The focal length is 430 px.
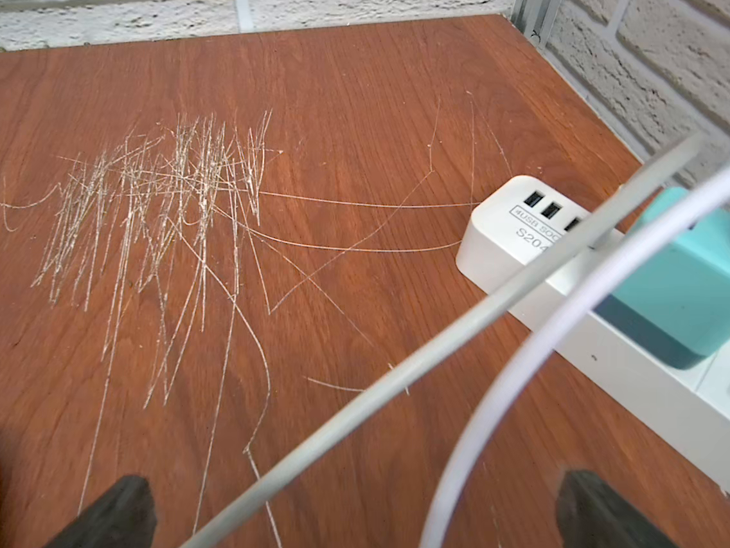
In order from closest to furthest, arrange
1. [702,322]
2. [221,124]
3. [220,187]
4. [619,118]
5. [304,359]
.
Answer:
[702,322]
[304,359]
[220,187]
[221,124]
[619,118]

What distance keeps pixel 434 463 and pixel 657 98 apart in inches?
11.52

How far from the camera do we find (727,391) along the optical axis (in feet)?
0.506

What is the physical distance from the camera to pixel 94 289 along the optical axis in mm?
204

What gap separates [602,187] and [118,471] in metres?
0.276

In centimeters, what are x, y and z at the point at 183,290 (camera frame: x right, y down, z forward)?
(-8.7, 0.7, 20.6)

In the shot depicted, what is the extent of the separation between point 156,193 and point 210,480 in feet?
0.502

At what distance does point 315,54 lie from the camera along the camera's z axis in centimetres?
33.7

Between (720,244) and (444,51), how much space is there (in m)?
0.276

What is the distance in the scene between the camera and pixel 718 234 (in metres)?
0.132

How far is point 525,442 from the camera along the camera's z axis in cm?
17.1

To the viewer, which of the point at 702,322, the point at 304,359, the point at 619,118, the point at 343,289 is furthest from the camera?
the point at 619,118

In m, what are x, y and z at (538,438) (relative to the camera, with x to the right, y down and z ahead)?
(0.067, 0.059, 0.172)

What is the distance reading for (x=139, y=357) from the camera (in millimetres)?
185

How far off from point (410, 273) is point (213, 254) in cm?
10.0

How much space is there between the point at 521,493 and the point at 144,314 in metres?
0.171

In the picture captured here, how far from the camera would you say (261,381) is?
0.182 metres

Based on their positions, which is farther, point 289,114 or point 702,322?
point 289,114

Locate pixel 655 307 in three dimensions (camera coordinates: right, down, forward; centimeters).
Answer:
(9.7, 1.0, 14.7)

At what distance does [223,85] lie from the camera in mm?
307

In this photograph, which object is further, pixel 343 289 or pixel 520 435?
pixel 343 289

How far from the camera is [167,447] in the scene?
0.543 feet

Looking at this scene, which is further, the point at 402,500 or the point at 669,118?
the point at 669,118
